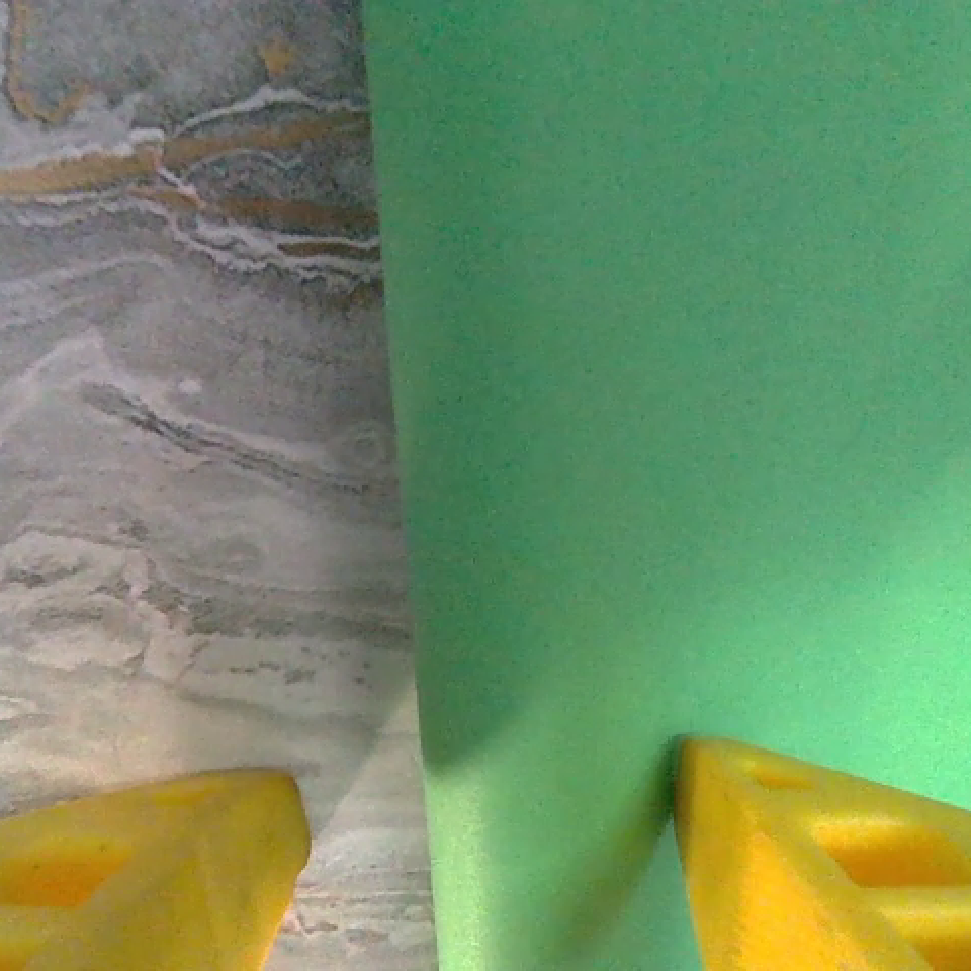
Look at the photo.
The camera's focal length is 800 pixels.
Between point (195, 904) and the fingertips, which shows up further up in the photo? the fingertips
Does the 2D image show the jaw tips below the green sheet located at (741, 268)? yes
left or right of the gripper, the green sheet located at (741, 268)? right
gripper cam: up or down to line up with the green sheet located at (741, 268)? up
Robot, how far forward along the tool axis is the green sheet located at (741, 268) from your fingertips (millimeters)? 13
